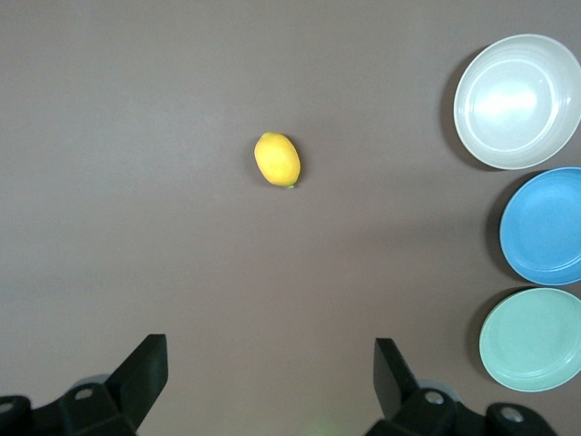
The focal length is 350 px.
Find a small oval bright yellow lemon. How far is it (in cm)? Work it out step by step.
Location: (275, 152)
Endpoints: (267, 133), (288, 187)
Size in the image = √((288 − 267)² + (187 − 133)²) = 58 px
True size ≈ 8.8 cm
Distance from the camera = focal length × true size ÷ size in the image = 350 × 8.8 ÷ 58 = 53.1 cm
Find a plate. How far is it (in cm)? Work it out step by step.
Location: (517, 100)
Endpoints: (517, 35), (517, 168)
Size in the image = 168 − 35 = 133 px
True size ≈ 19.8 cm
Distance from the camera = focal length × true size ÷ size in the image = 350 × 19.8 ÷ 133 = 52.1 cm
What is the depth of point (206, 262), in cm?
61.3
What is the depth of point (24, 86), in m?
0.562
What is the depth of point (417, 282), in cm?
61.4
